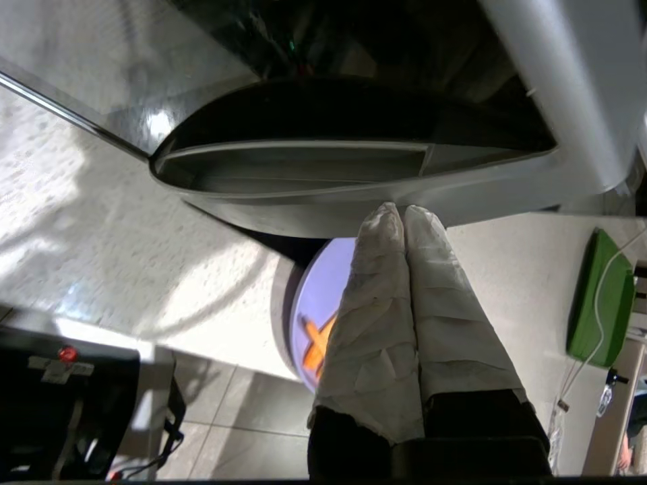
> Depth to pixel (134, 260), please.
12.3 in.
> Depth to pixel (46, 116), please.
10.6 in.
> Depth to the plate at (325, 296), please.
16.6 in.
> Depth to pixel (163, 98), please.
12.2 in.
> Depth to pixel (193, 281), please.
13.4 in.
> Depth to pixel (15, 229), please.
10.5 in.
